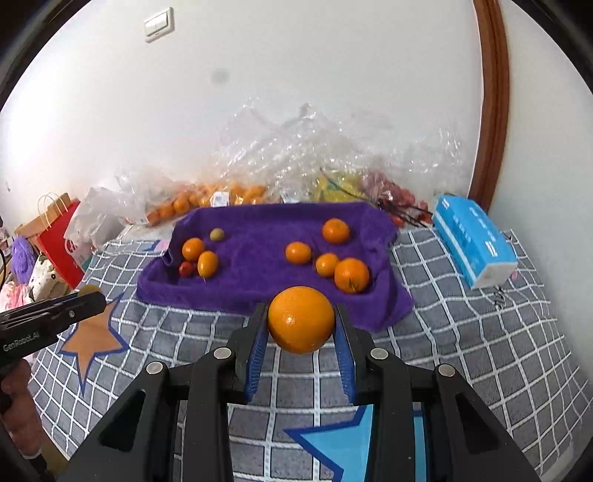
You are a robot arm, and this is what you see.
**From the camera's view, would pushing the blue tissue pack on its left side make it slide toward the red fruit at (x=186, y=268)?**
no

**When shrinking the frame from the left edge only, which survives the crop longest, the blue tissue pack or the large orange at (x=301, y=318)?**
the blue tissue pack

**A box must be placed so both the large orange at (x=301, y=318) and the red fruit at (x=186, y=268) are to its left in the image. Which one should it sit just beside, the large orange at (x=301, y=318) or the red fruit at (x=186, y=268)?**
the large orange

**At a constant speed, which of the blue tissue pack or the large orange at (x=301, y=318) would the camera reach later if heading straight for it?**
the blue tissue pack

